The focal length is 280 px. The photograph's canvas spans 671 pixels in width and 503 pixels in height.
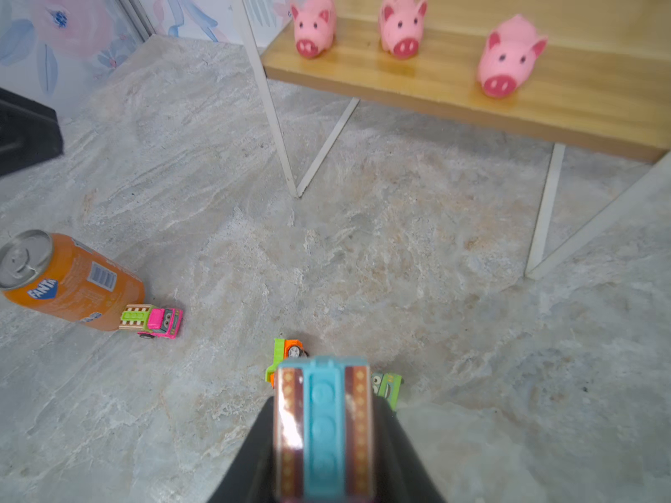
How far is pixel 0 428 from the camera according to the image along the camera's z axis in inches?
10.97

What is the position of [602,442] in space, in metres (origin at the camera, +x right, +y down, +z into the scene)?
(0.215, 0.144, 0.237)

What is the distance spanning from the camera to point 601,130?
0.17 meters

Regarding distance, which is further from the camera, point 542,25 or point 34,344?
point 34,344

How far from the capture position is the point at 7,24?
17.85 inches

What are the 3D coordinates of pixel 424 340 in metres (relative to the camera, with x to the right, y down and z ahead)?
(0.087, 0.082, 0.283)

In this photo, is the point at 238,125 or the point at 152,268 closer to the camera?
the point at 152,268

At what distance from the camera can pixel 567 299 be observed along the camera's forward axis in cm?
28.8

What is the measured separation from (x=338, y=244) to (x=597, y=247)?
0.909ft

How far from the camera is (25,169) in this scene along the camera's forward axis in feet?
0.41

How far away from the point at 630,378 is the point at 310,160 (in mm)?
398

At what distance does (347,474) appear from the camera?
67mm

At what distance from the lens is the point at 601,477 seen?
228mm

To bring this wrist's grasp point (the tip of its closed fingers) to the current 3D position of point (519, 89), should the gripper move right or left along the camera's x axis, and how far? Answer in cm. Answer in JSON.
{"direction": "right", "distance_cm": 12.6}

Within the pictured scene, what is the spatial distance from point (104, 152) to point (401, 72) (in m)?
0.50

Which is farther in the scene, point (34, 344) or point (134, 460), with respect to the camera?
point (34, 344)

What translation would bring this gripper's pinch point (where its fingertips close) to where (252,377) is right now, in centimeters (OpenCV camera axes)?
(-7.9, 6.7, 18.6)

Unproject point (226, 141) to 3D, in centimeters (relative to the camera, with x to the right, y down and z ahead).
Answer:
(-17.2, -16.3, 43.8)

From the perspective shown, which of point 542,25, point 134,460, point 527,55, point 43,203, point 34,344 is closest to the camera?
point 527,55

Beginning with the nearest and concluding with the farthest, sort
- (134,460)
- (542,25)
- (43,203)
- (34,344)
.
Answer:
(542,25) < (134,460) < (34,344) < (43,203)

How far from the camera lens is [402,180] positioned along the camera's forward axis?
0.37m

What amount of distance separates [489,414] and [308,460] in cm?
24.6

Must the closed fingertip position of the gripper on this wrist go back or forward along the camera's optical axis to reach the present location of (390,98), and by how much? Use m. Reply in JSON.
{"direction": "forward", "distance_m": 0.112}

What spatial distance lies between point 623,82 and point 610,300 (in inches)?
7.71

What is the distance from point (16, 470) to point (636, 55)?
1.978 feet

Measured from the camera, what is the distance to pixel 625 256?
0.30 metres

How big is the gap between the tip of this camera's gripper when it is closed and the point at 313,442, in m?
0.03
